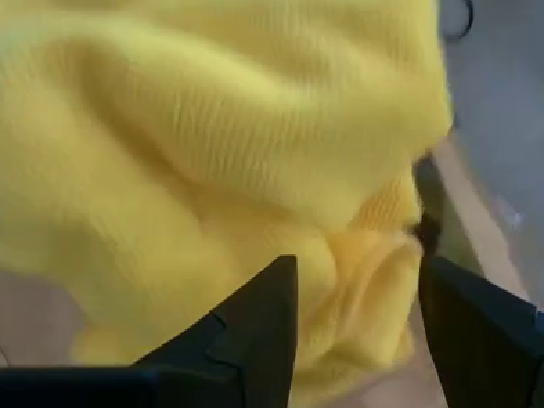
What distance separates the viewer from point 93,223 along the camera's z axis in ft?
0.434

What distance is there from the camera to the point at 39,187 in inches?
5.08

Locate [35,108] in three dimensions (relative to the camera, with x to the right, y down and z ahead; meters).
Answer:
(-0.063, -0.026, 0.128)

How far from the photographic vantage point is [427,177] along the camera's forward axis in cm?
22.3

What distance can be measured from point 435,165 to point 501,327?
0.169 metres

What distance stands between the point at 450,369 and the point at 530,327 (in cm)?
2.4

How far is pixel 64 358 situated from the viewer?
0.238 m

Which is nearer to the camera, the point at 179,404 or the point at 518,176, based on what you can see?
the point at 179,404

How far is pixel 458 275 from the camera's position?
8.8 centimetres

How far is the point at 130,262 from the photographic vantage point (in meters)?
0.135

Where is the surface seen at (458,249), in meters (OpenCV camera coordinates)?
(0.099, 0.024, 0.228)

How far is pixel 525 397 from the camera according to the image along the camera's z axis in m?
0.058

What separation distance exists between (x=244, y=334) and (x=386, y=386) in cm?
20.4

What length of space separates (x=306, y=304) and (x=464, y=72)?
105.7 cm

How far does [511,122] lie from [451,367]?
1.125m

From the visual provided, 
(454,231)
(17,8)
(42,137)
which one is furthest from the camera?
(454,231)

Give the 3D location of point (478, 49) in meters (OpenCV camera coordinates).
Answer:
(0.497, -0.374, 1.027)

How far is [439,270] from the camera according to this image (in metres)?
0.092

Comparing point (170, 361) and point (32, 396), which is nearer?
point (32, 396)

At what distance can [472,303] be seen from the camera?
7.5 centimetres

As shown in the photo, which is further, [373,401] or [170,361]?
[373,401]

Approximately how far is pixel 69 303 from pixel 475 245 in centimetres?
21.1

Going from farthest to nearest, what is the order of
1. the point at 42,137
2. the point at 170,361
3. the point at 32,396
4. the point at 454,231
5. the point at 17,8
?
the point at 454,231 > the point at 17,8 > the point at 42,137 > the point at 170,361 > the point at 32,396
